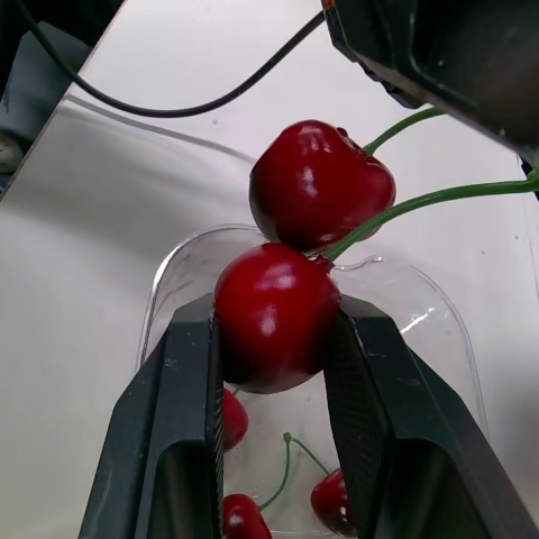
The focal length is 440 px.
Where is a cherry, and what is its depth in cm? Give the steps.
Position in the image: (277, 297)
Edges: (277, 244), (277, 391)
Apparent size = 391 - 244 = 147 px
Physical size ≈ 2.9 cm
Depth = focal length · physical size / apparent size = 440 · 2.9 / 147 = 8.7 cm
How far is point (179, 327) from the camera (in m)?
0.08
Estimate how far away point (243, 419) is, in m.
0.22
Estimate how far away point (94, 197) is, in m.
0.28
